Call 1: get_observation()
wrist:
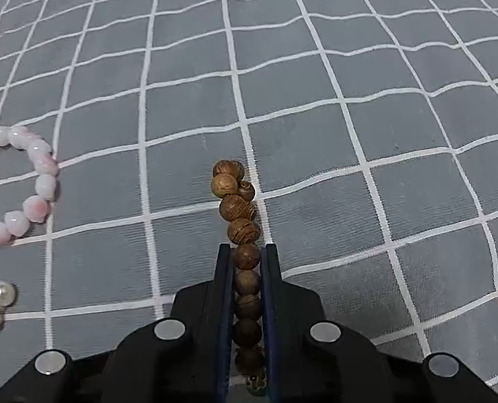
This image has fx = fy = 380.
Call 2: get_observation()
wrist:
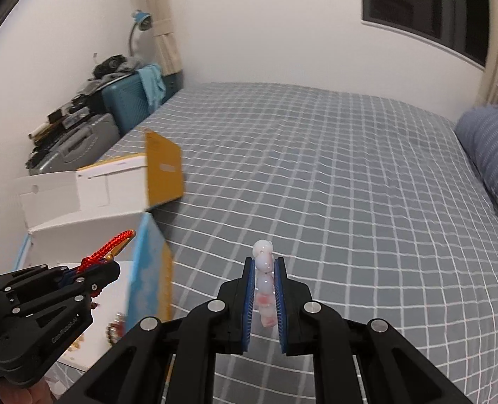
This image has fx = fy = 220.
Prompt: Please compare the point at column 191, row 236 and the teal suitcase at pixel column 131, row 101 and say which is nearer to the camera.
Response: point at column 191, row 236

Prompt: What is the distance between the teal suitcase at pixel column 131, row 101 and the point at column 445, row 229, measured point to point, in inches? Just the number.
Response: 49.1

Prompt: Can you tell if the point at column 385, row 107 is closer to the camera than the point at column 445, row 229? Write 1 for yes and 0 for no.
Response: 0

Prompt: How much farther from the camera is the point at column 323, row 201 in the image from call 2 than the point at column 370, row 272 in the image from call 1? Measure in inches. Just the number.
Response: 11.9

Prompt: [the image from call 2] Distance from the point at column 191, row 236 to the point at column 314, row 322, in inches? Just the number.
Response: 13.9

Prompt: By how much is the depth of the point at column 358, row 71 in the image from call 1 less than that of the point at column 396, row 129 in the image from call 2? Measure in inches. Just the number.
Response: 18.7

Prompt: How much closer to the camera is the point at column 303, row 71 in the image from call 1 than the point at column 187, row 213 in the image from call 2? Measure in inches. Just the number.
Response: 10.2

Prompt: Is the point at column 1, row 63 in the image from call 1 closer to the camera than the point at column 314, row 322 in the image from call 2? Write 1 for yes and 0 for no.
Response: 0

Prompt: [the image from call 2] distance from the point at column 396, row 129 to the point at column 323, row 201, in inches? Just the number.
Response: 21.1

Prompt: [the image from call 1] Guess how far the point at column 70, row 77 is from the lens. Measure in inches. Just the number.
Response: 7.8

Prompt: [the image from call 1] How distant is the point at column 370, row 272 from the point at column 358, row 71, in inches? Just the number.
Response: 4.1

